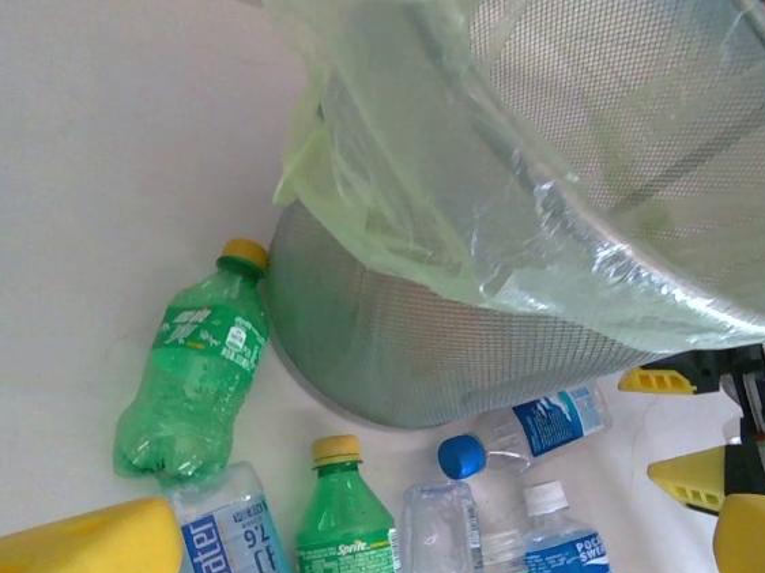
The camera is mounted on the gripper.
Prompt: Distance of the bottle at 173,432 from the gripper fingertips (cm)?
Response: 23.8 centimeters

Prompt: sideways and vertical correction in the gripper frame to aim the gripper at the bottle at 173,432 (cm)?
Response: 14.3 centimeters to the left, then 10.2 centimeters down

